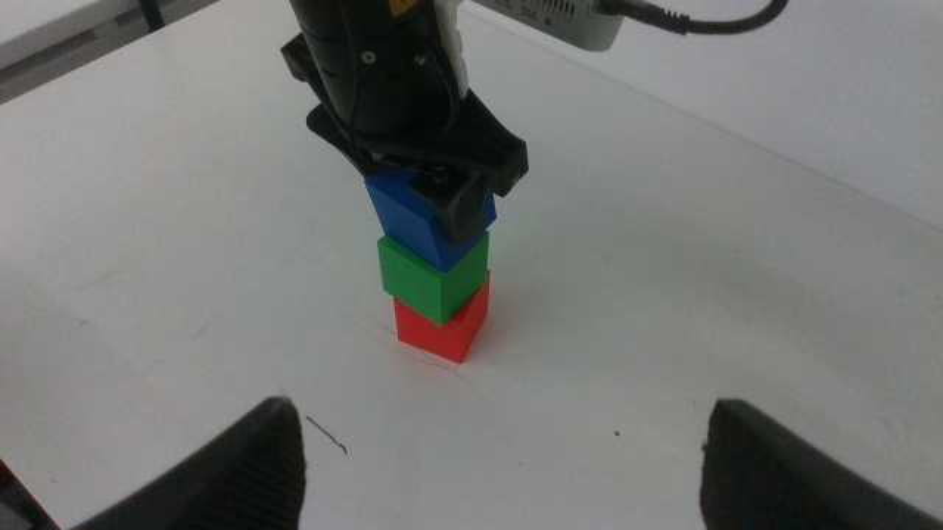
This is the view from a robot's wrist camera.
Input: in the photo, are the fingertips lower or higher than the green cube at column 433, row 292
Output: lower
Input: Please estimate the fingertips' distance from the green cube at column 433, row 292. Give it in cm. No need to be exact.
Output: 29
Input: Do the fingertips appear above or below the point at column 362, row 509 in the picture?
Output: above
